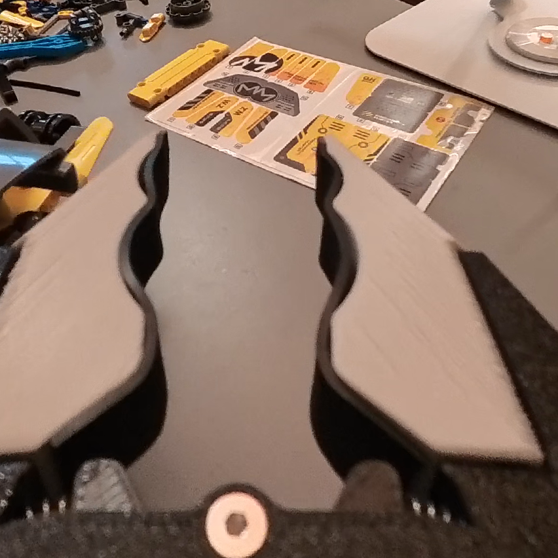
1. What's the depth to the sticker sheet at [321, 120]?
Approximately 13.0 in.
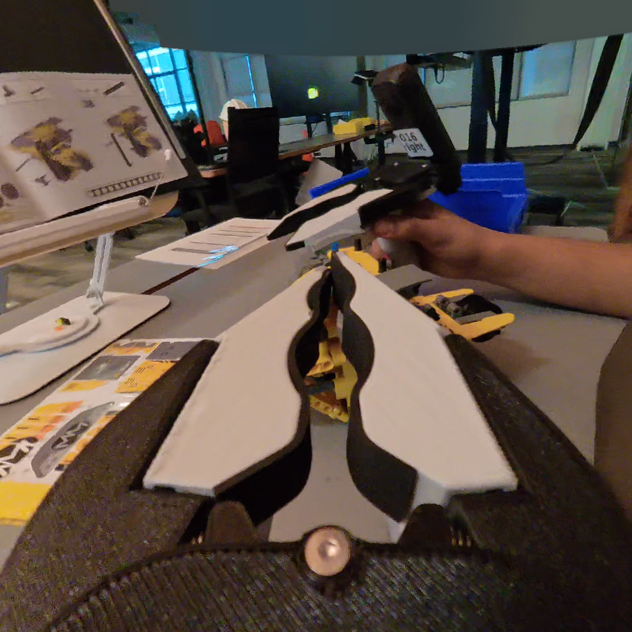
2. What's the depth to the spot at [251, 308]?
Approximately 19.3 in.
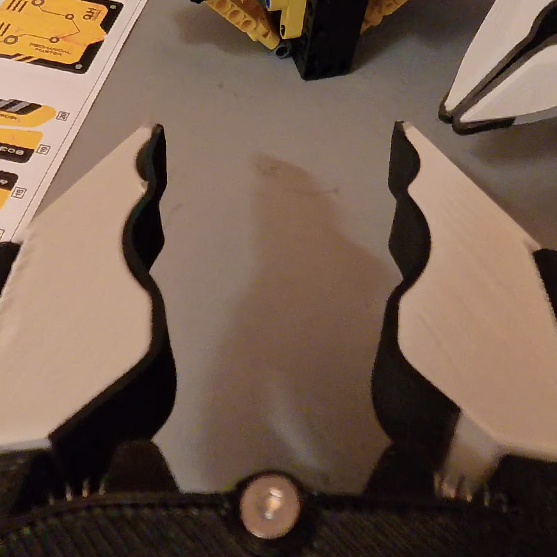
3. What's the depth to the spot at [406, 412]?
Approximately 3.0 in.
